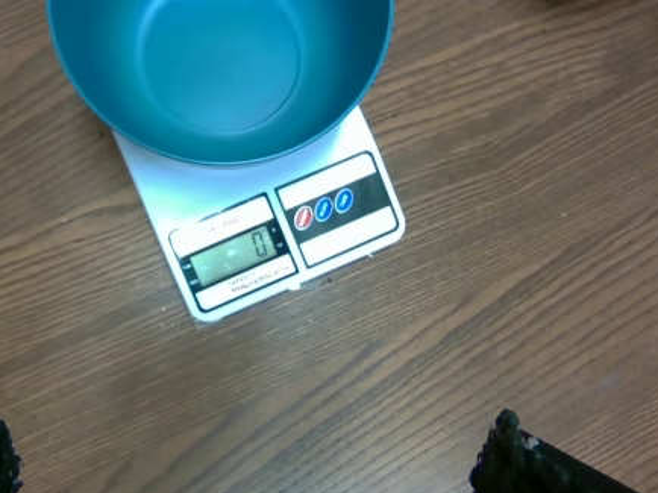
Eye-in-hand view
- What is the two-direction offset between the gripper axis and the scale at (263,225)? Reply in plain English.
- In the gripper's own frame, pointing the fingers straight at the scale at (263,225) calls for a shift of 0.4 centimetres to the right and 3.8 centimetres down.
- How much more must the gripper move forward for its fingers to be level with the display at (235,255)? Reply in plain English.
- To be level with the display at (235,255), the gripper must still advance 21.5 centimetres.
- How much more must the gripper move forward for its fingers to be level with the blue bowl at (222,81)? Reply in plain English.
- To be level with the blue bowl at (222,81), the gripper must still advance 26.1 centimetres.
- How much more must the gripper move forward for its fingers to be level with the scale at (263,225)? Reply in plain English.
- To be level with the scale at (263,225), the gripper must still advance 22.4 centimetres.
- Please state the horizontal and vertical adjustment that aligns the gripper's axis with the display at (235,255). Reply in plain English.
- The alignment correction needed for the display at (235,255) in the gripper's frame is 1.3 centimetres to the left and 5.5 centimetres down.
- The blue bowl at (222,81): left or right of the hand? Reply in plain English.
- From the hand's current position, the blue bowl at (222,81) is to the left.
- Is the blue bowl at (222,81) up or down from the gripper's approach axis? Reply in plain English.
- To aim directly at the blue bowl at (222,81), the end effector must shift, in its own frame, up.
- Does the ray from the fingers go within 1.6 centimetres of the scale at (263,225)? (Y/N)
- N
